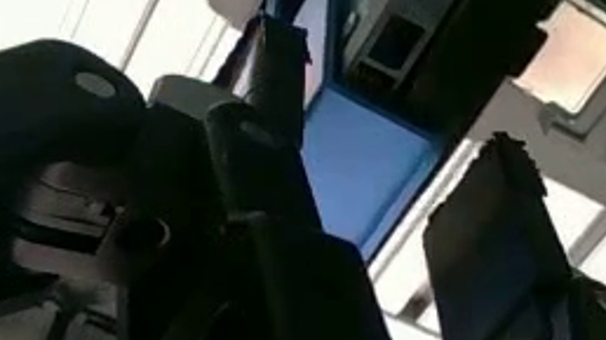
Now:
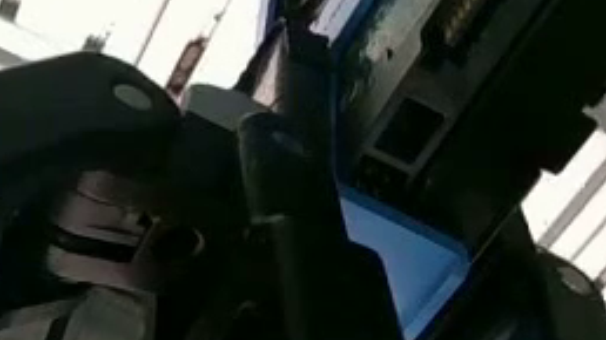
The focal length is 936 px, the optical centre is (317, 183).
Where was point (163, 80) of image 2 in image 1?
hidden
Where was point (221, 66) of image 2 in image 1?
hidden
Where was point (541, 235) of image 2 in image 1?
out of view
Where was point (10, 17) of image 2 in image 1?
out of view
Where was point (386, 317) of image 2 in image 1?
on the gripper
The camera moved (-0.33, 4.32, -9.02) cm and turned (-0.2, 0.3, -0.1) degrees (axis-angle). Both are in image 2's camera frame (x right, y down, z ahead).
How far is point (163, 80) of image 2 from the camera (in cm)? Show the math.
In image 1: hidden, so can't triangulate
Depth ≈ 42.2 cm
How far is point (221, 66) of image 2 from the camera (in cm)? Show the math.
In image 1: hidden, so can't triangulate
Depth ≈ 42.2 cm
